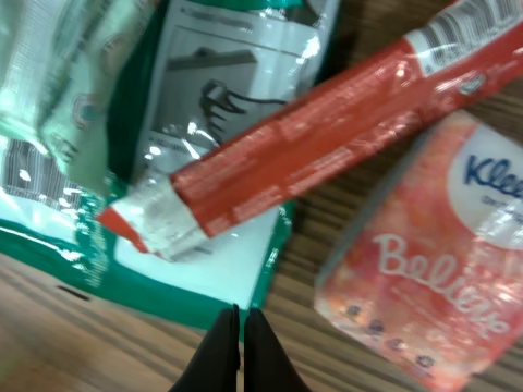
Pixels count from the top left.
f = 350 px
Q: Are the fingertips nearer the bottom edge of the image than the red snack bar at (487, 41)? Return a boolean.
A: true
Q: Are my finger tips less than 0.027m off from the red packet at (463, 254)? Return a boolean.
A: false
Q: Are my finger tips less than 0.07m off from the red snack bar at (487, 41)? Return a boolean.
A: false
